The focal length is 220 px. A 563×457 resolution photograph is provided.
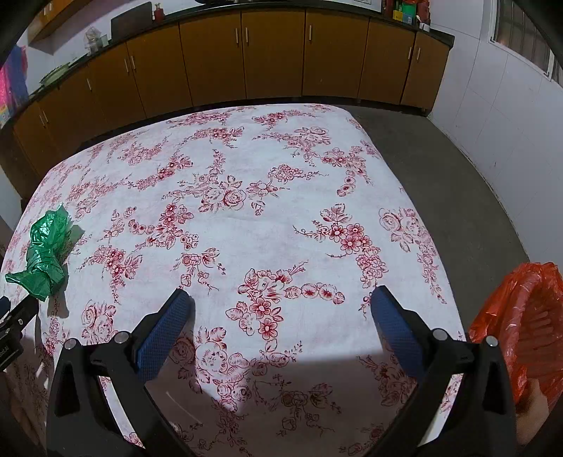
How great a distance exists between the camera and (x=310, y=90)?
1259 mm

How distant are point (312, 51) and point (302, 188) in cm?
139.1

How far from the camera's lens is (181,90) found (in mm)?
1111

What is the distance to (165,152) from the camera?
191 millimetres

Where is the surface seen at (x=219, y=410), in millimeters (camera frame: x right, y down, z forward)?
(-30, 89, 76)

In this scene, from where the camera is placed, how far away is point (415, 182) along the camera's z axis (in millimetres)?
910

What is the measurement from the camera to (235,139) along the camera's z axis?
197 mm

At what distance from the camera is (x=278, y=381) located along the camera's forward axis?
8.6 centimetres

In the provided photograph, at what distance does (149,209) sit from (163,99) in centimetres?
148.6

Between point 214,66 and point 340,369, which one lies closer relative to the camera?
point 340,369

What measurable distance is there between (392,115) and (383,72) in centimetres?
35.5

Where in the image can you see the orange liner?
(524, 316)

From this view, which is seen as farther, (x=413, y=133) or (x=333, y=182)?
(x=413, y=133)

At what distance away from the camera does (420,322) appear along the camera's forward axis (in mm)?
71

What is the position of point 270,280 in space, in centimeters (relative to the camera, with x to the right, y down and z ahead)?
(-0.6, 2.8, 11.8)

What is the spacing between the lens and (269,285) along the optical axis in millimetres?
116

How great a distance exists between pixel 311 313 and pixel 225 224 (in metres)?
0.077

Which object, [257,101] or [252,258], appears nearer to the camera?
[252,258]
